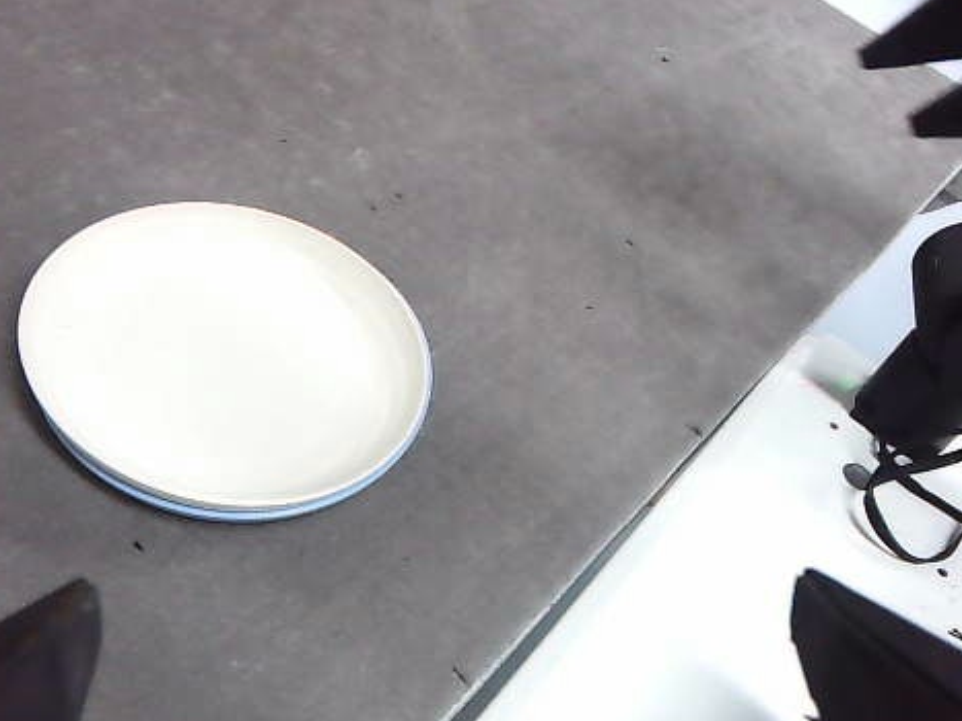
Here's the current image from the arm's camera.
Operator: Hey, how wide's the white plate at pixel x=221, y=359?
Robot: The true width of the white plate at pixel x=221, y=359 is 20.7 cm.
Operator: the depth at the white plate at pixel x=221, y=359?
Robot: The white plate at pixel x=221, y=359 sits 50.0 cm from the camera.
